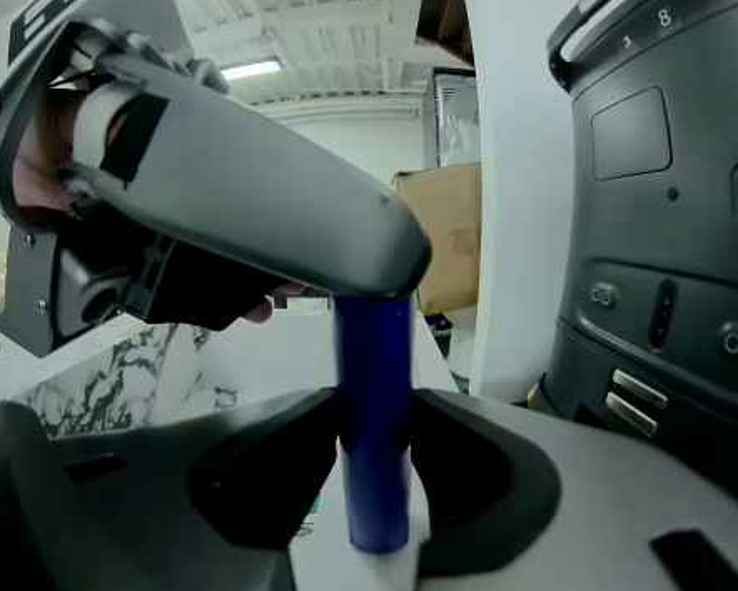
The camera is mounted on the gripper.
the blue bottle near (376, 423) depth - 0.096 m
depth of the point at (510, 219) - 0.571 m
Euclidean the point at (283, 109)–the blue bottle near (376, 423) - 3.617 m
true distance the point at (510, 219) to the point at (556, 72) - 0.358 m
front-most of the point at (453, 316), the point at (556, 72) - the point at (556, 72)
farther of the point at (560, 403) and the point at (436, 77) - the point at (436, 77)
